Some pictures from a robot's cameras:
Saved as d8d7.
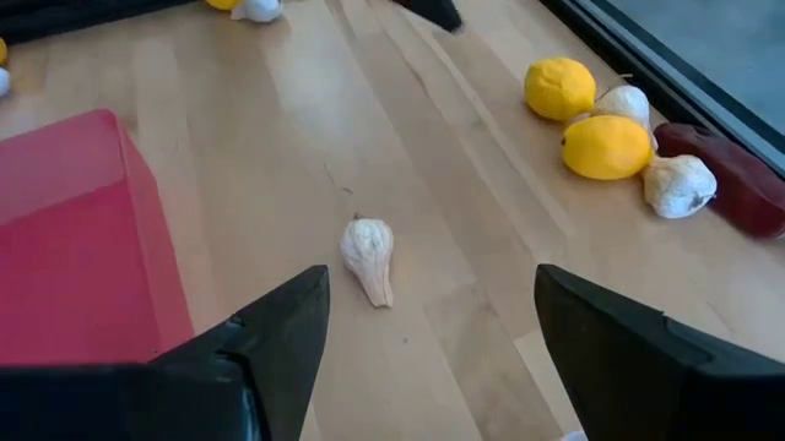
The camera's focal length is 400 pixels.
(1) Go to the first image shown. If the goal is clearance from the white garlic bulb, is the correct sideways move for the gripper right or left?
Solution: left
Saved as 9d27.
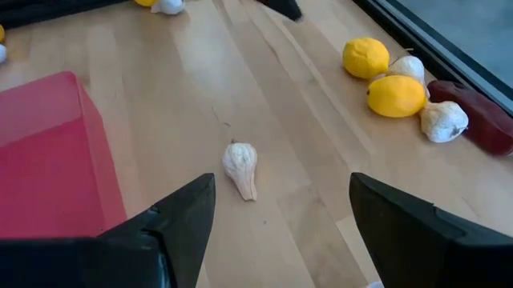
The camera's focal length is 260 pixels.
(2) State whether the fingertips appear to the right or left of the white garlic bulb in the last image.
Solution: left
